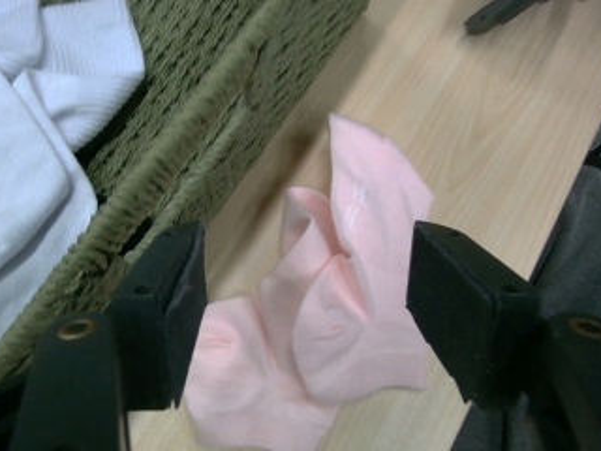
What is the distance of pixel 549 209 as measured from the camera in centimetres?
27.9

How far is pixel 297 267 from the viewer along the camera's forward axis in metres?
0.202

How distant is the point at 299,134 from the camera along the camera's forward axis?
0.848 ft

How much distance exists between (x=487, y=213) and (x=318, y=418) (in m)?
0.165

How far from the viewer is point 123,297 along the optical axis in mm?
68

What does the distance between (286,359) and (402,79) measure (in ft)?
0.651

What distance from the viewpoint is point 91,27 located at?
0.236 metres

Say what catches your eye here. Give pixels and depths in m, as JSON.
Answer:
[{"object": "pink cloth", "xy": [340, 282], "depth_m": 0.206}, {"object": "basket wall", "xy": [190, 141], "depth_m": 0.126}]

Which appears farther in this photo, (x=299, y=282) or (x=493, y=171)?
(x=493, y=171)

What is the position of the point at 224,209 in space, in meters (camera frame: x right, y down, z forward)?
(-0.045, -0.009, 0.238)

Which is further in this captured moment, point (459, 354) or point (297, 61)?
point (297, 61)

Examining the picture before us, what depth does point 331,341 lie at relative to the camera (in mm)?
197

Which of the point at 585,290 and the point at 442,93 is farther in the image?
the point at 585,290

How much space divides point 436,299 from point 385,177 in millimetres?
154

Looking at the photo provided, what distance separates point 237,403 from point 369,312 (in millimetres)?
86

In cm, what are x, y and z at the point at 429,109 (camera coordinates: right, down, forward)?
(8.6, -7.8, 28.1)

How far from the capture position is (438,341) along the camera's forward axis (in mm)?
91

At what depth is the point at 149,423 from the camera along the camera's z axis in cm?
20.6
